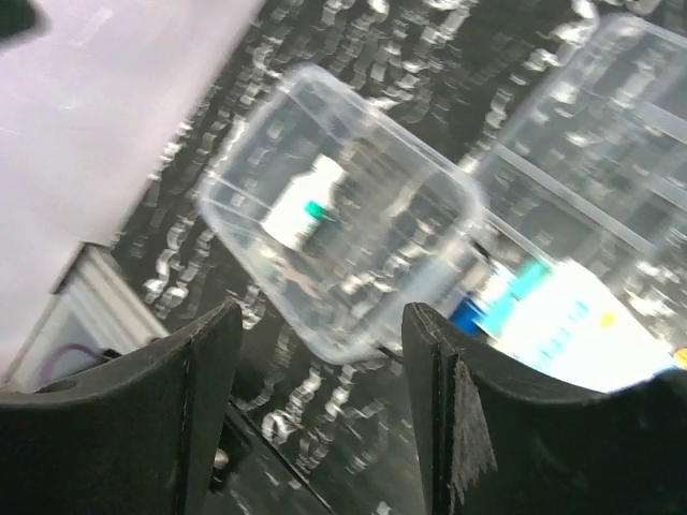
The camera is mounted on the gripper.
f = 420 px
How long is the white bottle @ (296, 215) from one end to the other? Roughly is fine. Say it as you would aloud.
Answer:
four inches
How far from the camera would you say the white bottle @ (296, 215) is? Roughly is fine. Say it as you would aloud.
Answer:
seventeen inches
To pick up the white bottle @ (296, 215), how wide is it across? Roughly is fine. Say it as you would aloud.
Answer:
two inches
